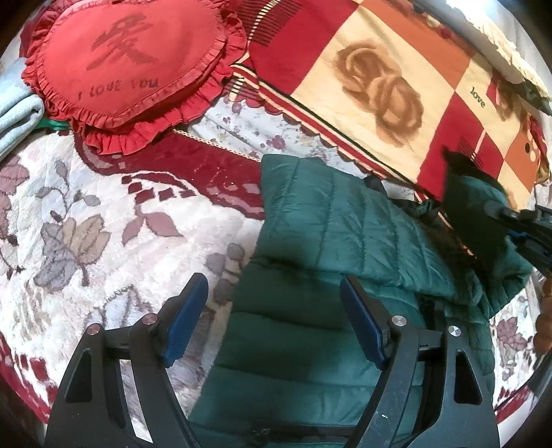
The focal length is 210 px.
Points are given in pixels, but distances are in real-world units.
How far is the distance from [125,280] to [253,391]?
0.153 m

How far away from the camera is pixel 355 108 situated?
309 millimetres

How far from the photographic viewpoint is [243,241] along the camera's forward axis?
23.2 centimetres

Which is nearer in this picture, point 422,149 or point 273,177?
point 273,177

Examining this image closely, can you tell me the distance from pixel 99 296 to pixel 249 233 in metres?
0.180

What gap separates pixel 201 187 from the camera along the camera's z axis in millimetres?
284

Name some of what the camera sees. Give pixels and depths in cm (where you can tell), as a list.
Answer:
- lifted sleeve (483, 221)
- dark green quilted puffer jacket (331, 248): 19.9 cm
- floral bed cover (86, 224)
- red heart-shaped cushion (128, 69)

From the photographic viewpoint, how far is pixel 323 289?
0.585 feet

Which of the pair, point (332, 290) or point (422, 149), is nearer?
point (332, 290)

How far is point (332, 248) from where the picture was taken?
19.9 cm

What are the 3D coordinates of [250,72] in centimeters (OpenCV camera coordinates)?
(-3.9, -26.6, 29.8)

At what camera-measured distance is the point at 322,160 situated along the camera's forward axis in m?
0.323

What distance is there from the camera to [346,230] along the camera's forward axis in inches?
8.41

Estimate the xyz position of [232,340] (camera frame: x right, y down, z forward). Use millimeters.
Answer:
(-30, 84, 139)

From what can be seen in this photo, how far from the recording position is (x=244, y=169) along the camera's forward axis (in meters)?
0.331

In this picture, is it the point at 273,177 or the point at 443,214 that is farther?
the point at 443,214

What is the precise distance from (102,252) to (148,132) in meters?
0.210

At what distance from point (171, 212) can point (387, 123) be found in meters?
0.376
